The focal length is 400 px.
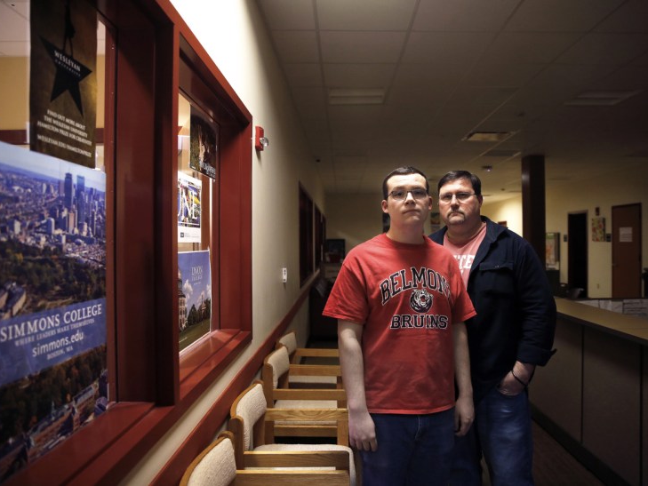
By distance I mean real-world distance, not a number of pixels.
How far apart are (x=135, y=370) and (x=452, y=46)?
3.06 metres

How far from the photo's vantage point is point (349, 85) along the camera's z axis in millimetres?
3840

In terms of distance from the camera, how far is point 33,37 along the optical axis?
743 mm

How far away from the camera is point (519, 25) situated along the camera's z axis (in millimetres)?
2741

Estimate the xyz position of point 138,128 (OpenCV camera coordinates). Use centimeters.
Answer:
(-50, -31, 108)

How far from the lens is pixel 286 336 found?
305 cm

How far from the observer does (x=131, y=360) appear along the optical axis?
42.5 inches

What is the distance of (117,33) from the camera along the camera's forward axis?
1.07m

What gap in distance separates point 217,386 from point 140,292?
659mm

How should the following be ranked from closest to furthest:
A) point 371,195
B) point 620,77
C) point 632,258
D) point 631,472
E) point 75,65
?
1. point 75,65
2. point 631,472
3. point 620,77
4. point 632,258
5. point 371,195

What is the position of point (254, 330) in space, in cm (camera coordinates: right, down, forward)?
(-38, 48, 222)

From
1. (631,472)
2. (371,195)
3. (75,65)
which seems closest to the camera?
(75,65)

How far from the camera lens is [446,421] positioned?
1419 mm

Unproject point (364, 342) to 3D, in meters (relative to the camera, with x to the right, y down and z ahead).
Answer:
(0.14, 0.35, 1.43)

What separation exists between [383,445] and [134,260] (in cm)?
100

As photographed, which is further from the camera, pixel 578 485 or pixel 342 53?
pixel 342 53

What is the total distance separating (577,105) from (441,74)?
6.56ft

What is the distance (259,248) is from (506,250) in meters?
1.33

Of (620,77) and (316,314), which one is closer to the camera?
(620,77)

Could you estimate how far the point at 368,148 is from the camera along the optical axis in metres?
6.51

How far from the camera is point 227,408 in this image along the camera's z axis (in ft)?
5.42

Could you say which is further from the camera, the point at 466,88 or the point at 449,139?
the point at 449,139

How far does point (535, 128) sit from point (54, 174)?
5.84 metres
